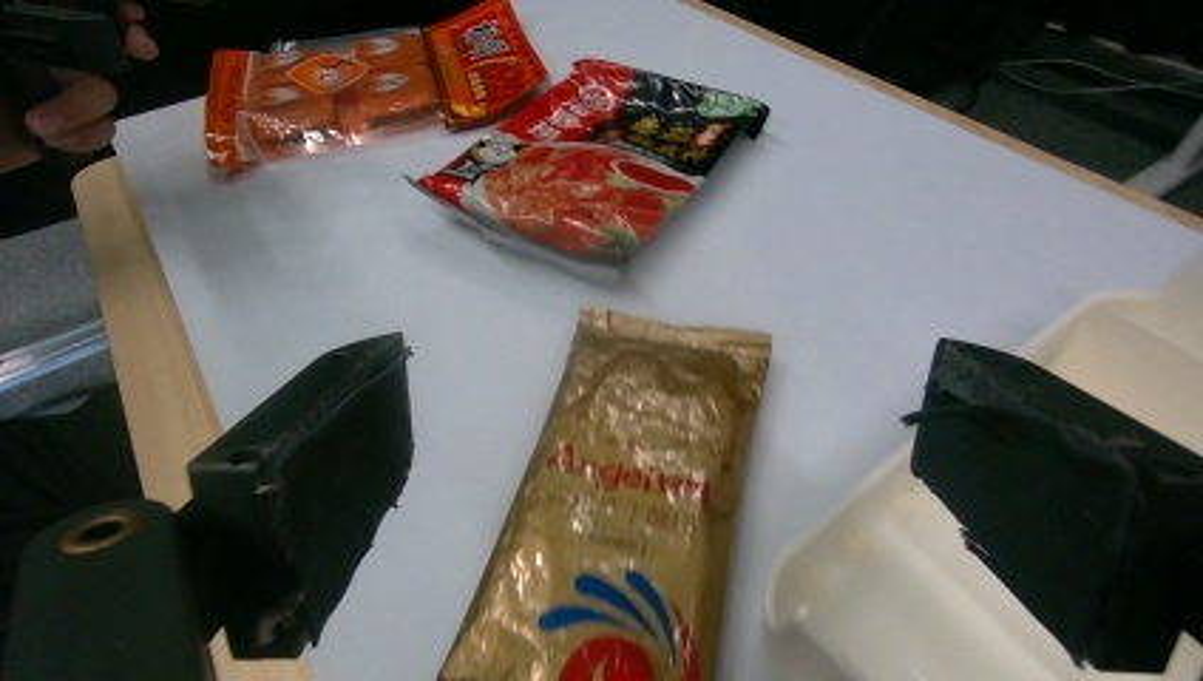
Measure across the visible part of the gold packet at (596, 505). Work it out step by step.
True size ≈ 8.5 cm
Endpoints: (518, 492), (733, 529)
Size in the image = √((733 - 518)² + (529 - 492)²) = 218 px
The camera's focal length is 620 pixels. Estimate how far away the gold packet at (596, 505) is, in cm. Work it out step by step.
Depth = focal length · true size / size in the image = 620 · 8.5 / 218 = 24.2 cm
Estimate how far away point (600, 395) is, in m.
0.274
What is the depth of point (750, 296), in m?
0.340
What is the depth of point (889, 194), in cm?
39.3
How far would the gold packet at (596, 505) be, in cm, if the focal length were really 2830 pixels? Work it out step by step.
Depth = focal length · true size / size in the image = 2830 · 8.5 / 218 = 110.3 cm
